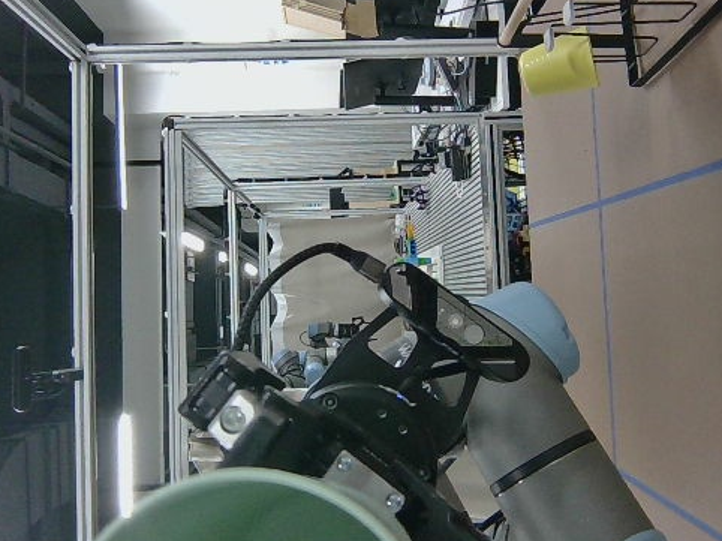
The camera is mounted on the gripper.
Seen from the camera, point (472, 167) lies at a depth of 2239 mm.
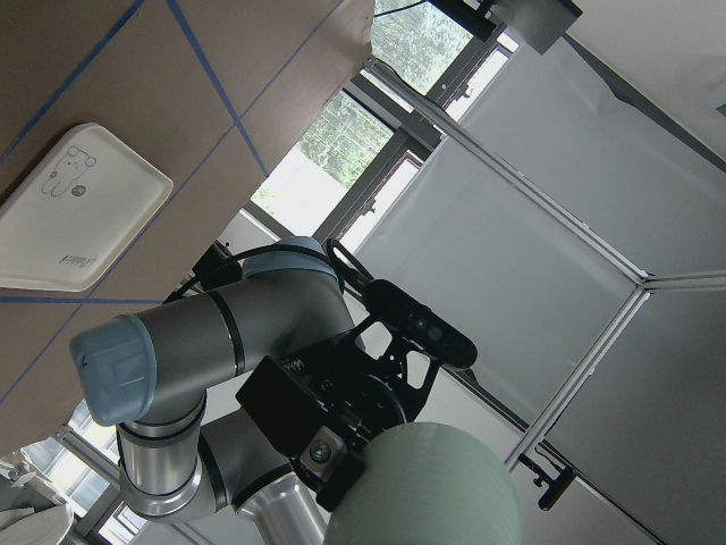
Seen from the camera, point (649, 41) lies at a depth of 2347 mm.
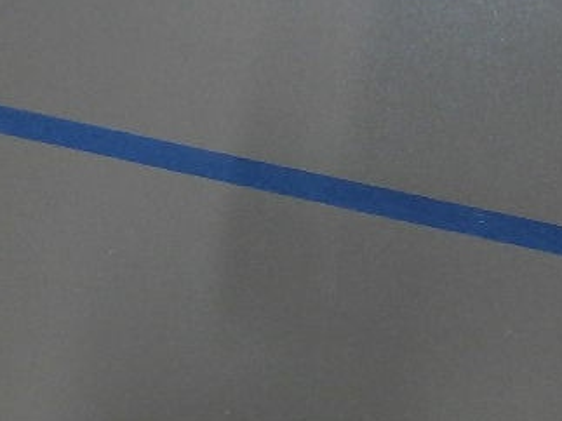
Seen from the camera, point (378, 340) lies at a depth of 279 mm.
